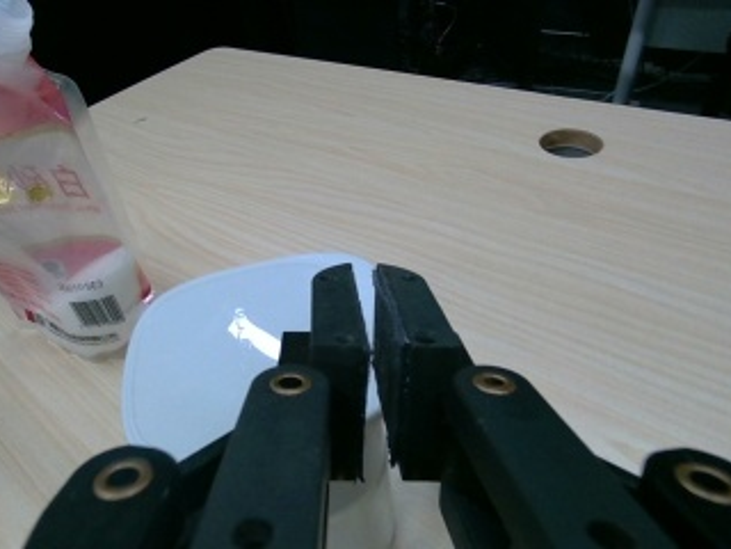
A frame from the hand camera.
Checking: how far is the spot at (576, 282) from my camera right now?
Roughly 0.317 m.

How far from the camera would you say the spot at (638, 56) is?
Roughly 1.430 m.

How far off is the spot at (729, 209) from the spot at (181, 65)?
Roughly 0.650 m.

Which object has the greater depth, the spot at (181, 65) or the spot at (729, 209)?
The spot at (181, 65).

